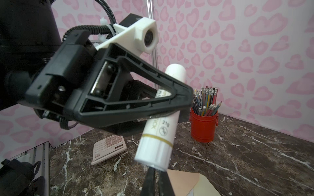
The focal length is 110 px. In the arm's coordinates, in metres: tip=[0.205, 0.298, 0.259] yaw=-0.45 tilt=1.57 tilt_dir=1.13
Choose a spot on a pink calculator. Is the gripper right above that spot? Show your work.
Pink calculator: at (108, 147)
Going straight down, the gripper lands at: (154, 161)
Gap right in the image ≈ -0.211 m
Gap up in the image ≈ 0.240 m
Image right, in the arm's axes = (cos(yaw), sin(yaw)) = (cos(-0.45), sin(-0.45)) = (0.900, -0.435)
Image up, in the arm's axes = (-sin(yaw), cos(yaw)) = (0.435, 0.900)
Move = gap right × image right + gap up × image up = -0.211 × (0.900, -0.435) + 0.240 × (0.435, 0.900) = (-0.085, 0.308) m
Target = tip + move = (0.205, 0.298) + (-0.085, 0.308) = (0.120, 0.606) m
Distance to move = √((-0.085)² + 0.308²) = 0.320 m
Lined up (within 0.02 m)? 0.320 ≥ 0.02, so no
